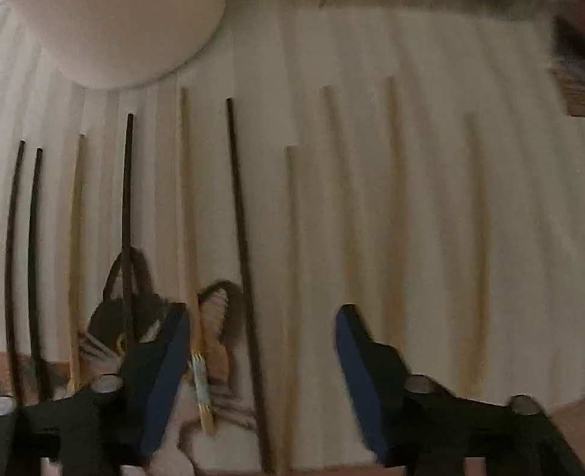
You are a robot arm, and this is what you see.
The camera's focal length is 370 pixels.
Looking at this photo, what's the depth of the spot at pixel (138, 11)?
132mm
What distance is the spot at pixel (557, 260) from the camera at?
164mm
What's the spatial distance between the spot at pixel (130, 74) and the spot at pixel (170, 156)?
53mm
